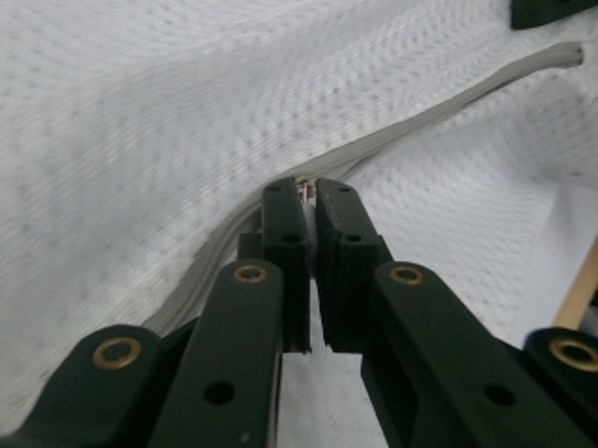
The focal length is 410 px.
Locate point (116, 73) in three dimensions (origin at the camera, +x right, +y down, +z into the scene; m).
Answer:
(-0.058, -0.048, 0.126)

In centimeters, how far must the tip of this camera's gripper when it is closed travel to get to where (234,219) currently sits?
2.4

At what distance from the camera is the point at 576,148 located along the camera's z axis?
0.184 meters

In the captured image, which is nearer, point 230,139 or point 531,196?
point 230,139

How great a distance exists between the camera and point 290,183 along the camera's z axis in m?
0.119

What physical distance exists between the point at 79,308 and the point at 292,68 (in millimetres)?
113

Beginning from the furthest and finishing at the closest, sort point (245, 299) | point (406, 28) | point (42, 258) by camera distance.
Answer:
1. point (406, 28)
2. point (42, 258)
3. point (245, 299)

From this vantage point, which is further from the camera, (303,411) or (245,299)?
(303,411)

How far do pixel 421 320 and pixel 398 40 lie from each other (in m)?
0.147

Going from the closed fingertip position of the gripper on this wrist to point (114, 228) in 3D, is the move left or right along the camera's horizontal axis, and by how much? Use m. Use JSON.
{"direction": "left", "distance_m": 0.056}

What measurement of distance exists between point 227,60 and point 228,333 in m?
0.114

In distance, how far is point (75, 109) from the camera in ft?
0.381

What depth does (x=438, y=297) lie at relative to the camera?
0.070 meters

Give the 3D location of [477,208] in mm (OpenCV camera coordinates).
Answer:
(75, -7, 175)

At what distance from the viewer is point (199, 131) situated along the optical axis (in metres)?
0.133

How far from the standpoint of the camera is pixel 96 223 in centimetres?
10.9

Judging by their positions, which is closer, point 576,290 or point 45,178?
point 45,178

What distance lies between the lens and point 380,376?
0.076m

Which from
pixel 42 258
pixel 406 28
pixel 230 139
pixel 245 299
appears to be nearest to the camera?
pixel 245 299

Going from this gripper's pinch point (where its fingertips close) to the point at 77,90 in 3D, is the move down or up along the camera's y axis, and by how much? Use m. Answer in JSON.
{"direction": "up", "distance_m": 0.042}

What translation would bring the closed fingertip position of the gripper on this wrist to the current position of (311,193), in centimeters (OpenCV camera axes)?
(-0.1, -1.2, 1.6)

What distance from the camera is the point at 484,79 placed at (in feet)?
0.572

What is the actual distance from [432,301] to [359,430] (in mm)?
68

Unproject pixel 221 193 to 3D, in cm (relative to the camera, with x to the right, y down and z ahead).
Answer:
(-2.3, -0.9, 11.9)

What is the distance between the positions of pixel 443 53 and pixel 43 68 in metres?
0.154

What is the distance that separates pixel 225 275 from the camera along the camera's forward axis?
0.249 ft

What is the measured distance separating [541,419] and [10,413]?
10.3cm
